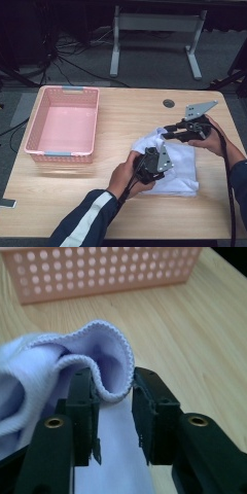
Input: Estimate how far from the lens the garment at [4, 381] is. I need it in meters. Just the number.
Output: 0.113
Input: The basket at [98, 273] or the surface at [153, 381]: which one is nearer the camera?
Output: surface at [153, 381]
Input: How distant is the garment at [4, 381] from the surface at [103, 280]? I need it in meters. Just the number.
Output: 0.246
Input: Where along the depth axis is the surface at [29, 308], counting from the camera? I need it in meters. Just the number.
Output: 0.299
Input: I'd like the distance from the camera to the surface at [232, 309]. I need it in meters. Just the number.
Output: 0.349
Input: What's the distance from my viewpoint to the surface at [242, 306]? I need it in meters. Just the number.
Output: 0.356
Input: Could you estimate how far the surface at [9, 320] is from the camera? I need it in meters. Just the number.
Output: 0.280
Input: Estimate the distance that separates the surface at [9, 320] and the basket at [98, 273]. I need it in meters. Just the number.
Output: 0.135
